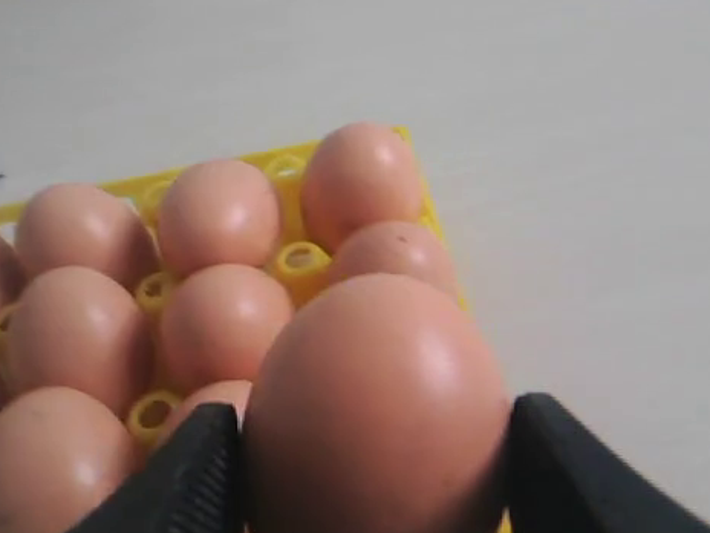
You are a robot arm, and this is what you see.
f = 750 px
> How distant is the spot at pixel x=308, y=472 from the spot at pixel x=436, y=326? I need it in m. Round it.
0.03 metres
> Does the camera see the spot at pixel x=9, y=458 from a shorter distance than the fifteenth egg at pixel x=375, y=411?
no
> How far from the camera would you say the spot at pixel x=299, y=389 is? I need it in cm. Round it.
10 centimetres
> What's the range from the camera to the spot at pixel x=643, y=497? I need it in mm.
86 millimetres
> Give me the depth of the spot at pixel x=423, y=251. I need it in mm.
216 millimetres
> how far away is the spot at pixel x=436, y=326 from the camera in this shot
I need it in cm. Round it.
11 centimetres
